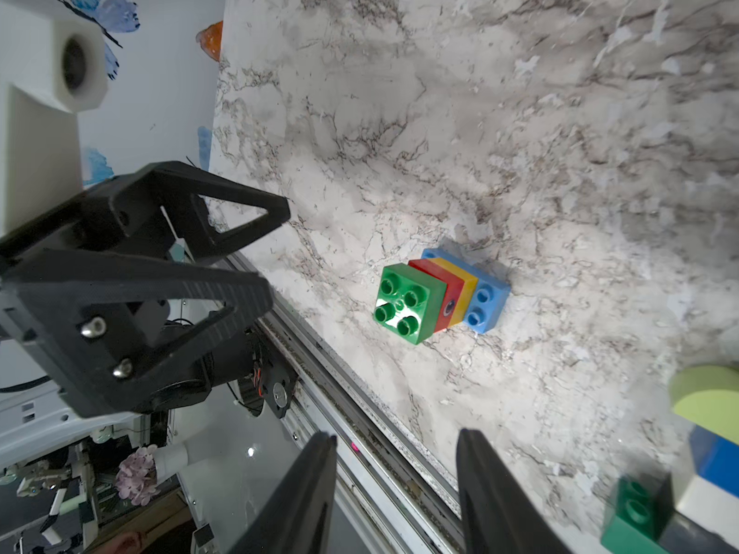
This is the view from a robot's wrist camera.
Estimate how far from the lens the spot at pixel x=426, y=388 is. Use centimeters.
26.0 centimeters

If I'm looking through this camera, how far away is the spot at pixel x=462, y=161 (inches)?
8.7 inches

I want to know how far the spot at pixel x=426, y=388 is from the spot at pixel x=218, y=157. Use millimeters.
465 millimeters

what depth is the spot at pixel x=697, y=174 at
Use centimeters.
13.8 centimeters

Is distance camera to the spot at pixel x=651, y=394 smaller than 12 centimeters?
no

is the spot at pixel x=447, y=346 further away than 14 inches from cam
no

